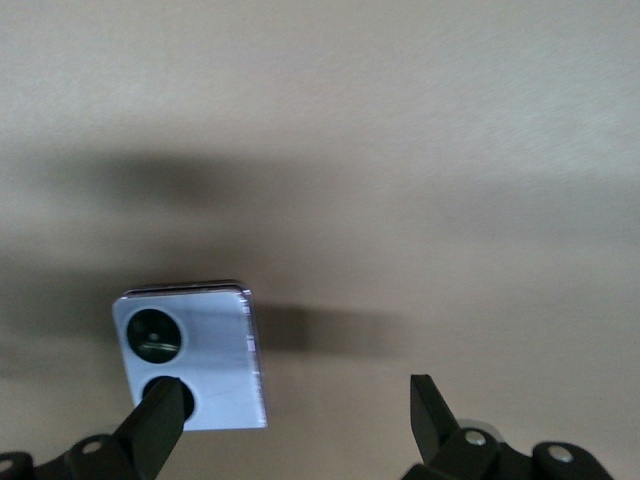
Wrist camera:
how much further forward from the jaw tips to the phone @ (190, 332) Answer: 39 mm
